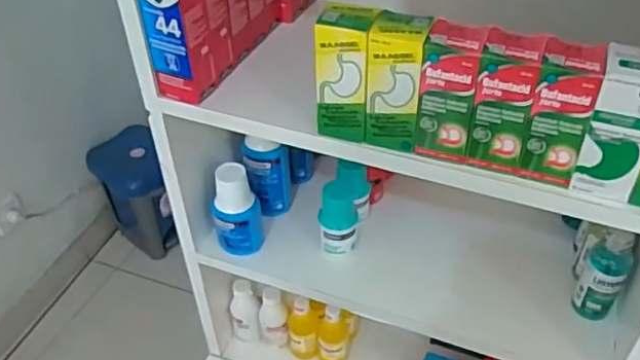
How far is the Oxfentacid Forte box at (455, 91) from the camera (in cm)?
48.5
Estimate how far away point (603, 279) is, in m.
0.606
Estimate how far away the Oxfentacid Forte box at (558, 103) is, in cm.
46.6
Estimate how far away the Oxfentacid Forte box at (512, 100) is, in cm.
47.5
